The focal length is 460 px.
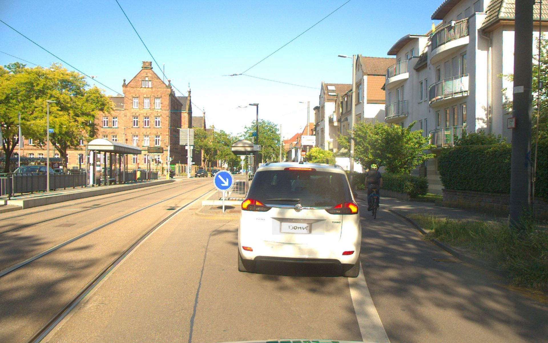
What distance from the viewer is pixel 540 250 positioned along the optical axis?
7.17m

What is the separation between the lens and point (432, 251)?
30.9 feet

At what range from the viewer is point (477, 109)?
25.0m

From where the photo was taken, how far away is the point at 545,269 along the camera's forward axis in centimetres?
634

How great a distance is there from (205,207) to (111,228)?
5274 mm

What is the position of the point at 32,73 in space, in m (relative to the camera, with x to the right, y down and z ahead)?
(-27.30, -10.12, 51.26)

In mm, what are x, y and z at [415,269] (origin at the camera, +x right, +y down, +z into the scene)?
(2243, 1556, 7515)

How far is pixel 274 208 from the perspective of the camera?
6174 millimetres

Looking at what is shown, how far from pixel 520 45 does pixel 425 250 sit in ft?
13.8

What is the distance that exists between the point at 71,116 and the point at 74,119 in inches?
25.2

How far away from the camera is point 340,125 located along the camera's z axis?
6402 centimetres

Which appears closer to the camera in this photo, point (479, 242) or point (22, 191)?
point (479, 242)

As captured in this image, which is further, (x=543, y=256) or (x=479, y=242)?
(x=479, y=242)

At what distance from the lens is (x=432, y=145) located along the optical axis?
28.1 m

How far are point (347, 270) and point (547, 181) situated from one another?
8848 mm

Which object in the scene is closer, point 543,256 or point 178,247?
point 543,256

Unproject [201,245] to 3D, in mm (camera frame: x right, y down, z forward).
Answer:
(-1526, 1458, 9198)

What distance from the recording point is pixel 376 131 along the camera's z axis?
3528 centimetres

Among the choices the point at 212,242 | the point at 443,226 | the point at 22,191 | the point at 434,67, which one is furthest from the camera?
the point at 434,67

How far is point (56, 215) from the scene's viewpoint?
50.6 ft

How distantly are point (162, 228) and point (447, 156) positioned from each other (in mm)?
12180

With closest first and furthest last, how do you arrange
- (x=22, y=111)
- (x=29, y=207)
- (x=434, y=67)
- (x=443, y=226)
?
1. (x=443, y=226)
2. (x=29, y=207)
3. (x=434, y=67)
4. (x=22, y=111)

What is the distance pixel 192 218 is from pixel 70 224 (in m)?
3.44
